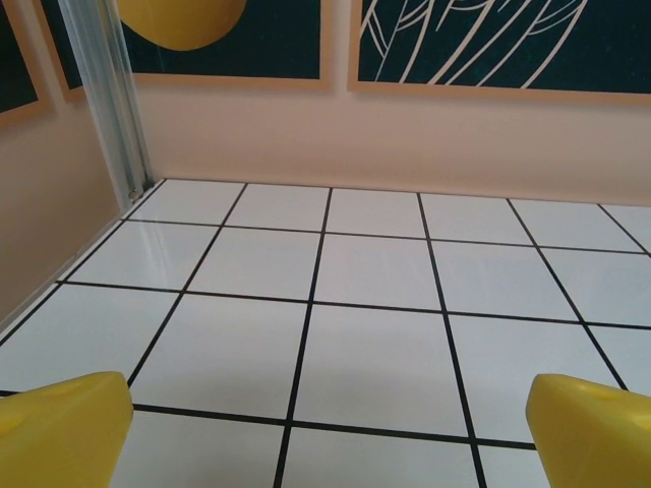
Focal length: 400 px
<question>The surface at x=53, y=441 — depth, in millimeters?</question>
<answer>The surface at x=53, y=441 sits about 69 millimeters away.</answer>
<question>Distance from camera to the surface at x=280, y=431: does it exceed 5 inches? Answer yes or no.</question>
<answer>yes</answer>
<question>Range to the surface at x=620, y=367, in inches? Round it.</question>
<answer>Looks like 10 inches.</answer>
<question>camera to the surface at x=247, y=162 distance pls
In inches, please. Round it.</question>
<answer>Close to 20 inches.</answer>
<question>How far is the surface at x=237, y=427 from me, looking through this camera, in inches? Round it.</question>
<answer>It's about 9 inches away.</answer>
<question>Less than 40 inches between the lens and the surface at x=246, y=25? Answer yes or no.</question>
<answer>yes</answer>
